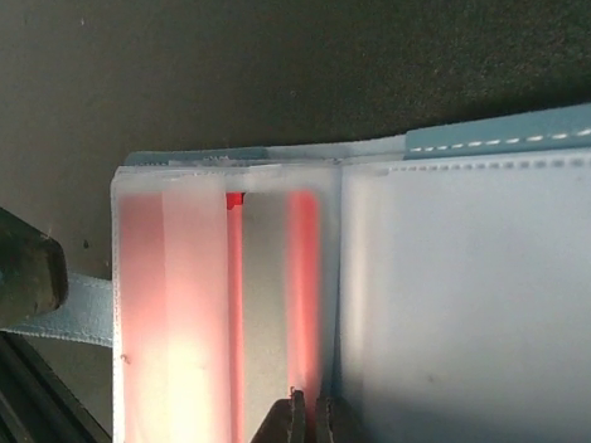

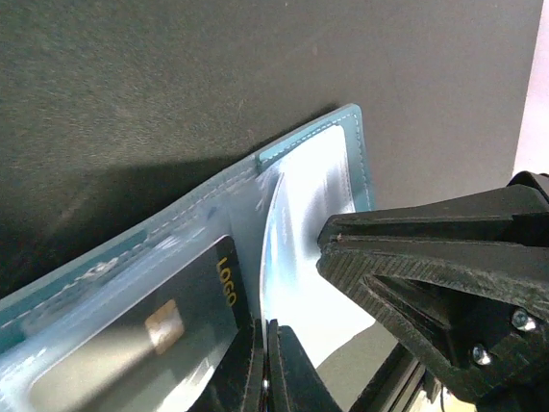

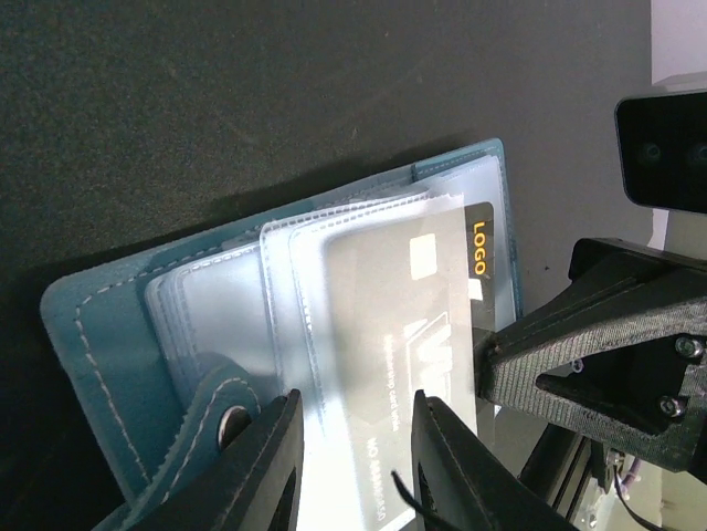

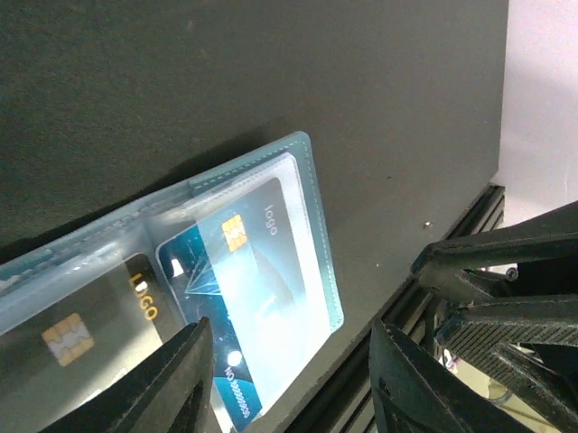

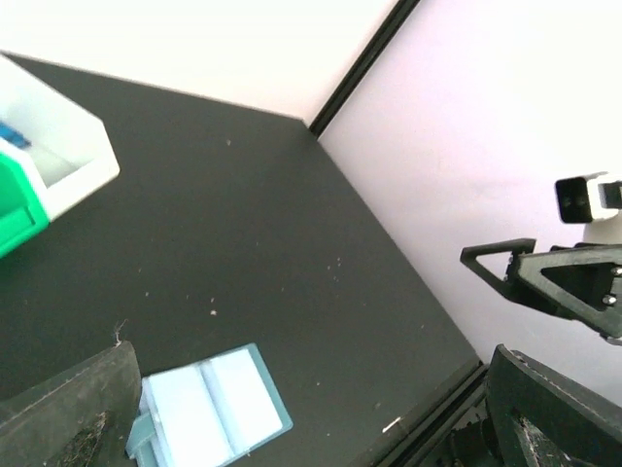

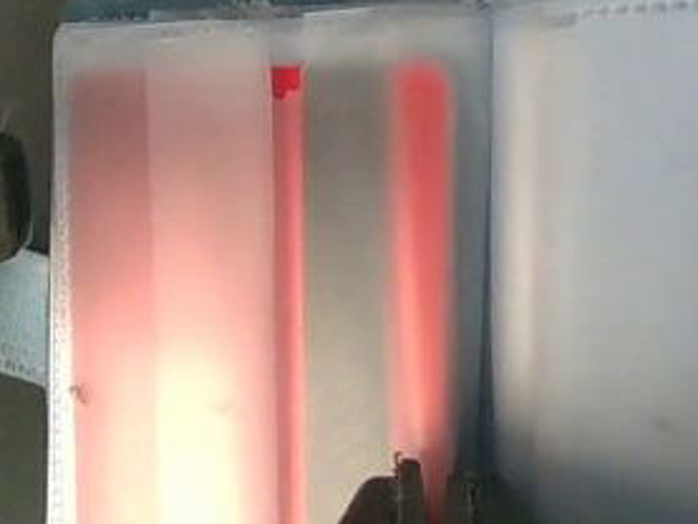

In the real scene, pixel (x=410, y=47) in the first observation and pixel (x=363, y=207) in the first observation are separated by 3.0 cm, point to point.
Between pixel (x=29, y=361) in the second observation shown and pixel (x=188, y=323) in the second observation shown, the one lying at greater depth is pixel (x=188, y=323) in the second observation shown.
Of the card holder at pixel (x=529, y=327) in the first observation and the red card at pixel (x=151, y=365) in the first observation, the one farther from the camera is the red card.
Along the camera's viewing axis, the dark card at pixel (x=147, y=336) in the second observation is 8.1 cm out.
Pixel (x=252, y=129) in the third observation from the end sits 14.1 cm from the camera.
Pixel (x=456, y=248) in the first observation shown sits 7.8 cm from the camera.
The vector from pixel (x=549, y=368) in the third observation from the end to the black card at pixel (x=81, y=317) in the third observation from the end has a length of 14.7 cm.
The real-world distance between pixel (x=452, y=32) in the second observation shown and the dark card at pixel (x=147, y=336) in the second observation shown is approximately 24.8 cm.
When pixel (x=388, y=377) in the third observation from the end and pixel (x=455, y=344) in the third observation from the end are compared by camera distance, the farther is pixel (x=455, y=344) in the third observation from the end.
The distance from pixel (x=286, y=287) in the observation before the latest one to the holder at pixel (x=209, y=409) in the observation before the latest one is 22.1 cm.
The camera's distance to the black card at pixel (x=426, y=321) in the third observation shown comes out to 12.1 cm.
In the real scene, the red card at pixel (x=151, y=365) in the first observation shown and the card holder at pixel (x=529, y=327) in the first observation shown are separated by 7.9 cm, point to point.
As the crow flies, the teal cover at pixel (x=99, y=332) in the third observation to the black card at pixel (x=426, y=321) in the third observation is 8.0 cm.
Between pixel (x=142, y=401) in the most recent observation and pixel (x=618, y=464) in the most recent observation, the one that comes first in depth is pixel (x=618, y=464) in the most recent observation.
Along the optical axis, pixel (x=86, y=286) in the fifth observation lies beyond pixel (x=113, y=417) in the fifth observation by 31.0 cm.
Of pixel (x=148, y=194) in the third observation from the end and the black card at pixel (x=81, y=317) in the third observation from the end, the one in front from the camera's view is the black card at pixel (x=81, y=317) in the third observation from the end.
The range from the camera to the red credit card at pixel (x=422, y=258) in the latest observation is 9.3 cm.
